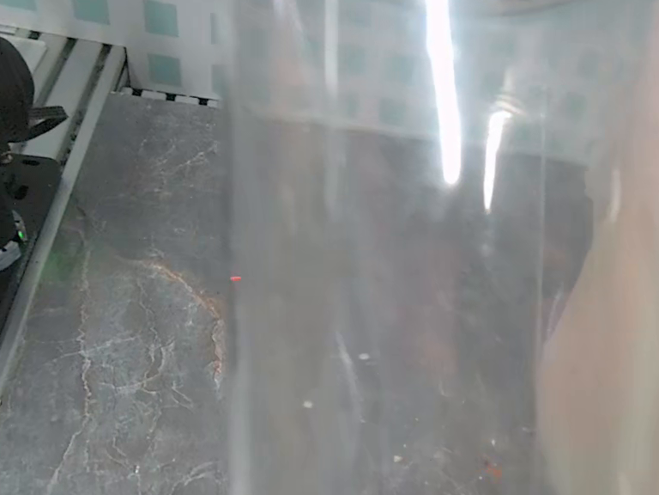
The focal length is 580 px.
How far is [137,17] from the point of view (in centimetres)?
66.7

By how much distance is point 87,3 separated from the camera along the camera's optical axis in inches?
26.02

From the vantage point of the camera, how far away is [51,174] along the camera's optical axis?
501mm

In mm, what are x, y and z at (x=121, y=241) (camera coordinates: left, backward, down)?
(141, -468, 1)

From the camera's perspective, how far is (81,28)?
2.208 feet

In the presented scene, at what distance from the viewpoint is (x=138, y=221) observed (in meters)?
0.49

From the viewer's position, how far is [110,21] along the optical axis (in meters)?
0.67

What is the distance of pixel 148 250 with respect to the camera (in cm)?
46.3

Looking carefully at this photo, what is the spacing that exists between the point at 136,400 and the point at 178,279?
0.10 metres

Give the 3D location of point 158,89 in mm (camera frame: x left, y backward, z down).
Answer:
(169, -709, -149)

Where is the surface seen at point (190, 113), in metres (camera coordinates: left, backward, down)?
(0.120, -0.617, -0.112)

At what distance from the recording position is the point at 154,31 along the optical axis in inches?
26.52

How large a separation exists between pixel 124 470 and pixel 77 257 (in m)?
0.17

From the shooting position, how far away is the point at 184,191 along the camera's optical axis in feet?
1.71

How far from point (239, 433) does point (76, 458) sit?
80mm
